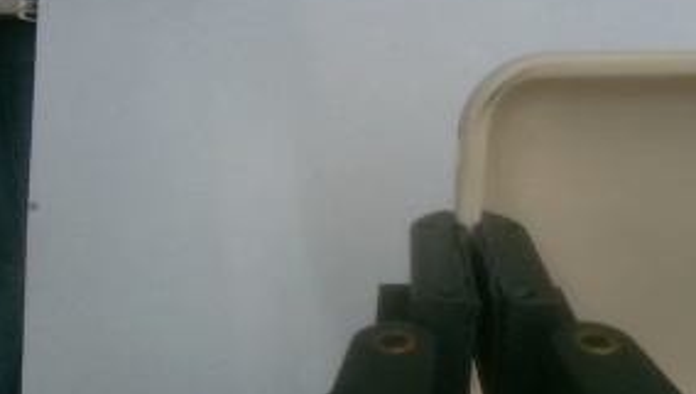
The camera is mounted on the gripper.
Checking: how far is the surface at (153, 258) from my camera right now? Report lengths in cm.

The camera is 19.8 cm from the surface at (153, 258).

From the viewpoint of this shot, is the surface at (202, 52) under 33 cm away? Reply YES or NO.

YES

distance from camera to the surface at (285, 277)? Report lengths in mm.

It's about 193 mm away.

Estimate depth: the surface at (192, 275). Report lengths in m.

Depth: 0.194 m.

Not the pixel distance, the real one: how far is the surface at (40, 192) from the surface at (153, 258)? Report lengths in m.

The distance is about 0.049 m.

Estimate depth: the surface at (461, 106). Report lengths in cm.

Approximately 22.0 cm.

